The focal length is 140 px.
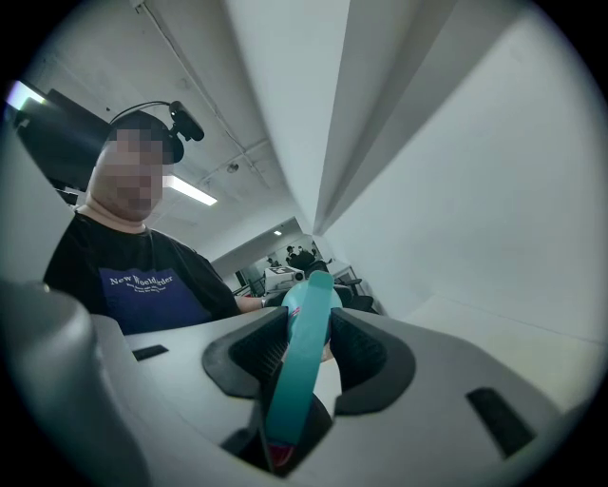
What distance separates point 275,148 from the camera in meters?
1.800

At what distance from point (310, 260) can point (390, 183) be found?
136.9 cm

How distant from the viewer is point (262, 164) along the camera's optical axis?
259.8 centimetres

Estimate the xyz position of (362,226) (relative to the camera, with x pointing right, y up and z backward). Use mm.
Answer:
(370, 82, -941)

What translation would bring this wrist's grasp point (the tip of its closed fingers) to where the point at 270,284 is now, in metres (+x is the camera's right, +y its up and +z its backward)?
(-0.070, -0.041, -0.173)

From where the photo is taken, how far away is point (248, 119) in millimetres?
1554

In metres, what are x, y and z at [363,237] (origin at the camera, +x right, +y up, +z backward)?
(0.406, 0.012, -1.017)

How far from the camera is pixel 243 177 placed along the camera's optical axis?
289.3 centimetres

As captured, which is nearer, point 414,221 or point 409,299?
point 414,221

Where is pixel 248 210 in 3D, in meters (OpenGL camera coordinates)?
(-1.617, 0.763, -3.674)

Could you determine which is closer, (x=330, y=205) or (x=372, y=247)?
(x=372, y=247)

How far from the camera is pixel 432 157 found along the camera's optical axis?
27.1cm

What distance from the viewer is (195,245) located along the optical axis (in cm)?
364.8

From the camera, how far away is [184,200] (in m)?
2.590

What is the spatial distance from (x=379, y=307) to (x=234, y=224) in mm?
3800

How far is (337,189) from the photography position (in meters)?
1.025

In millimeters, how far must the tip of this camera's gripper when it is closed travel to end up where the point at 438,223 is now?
486

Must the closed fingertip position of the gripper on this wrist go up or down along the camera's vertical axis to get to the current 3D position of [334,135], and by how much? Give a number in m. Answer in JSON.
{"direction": "up", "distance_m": 0.390}

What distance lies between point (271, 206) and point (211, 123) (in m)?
2.384

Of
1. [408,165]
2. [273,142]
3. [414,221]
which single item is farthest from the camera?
[273,142]

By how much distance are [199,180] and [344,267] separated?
297.0cm

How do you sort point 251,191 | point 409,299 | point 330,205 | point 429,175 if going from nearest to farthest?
1. point 429,175
2. point 409,299
3. point 330,205
4. point 251,191

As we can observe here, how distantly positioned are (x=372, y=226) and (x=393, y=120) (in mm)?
577

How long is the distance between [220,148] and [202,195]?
84.9cm

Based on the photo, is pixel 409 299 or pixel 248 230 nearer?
pixel 409 299

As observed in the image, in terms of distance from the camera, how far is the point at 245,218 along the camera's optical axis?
12.051 feet

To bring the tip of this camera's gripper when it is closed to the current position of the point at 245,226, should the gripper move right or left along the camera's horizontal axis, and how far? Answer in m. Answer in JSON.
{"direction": "left", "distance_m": 1.679}
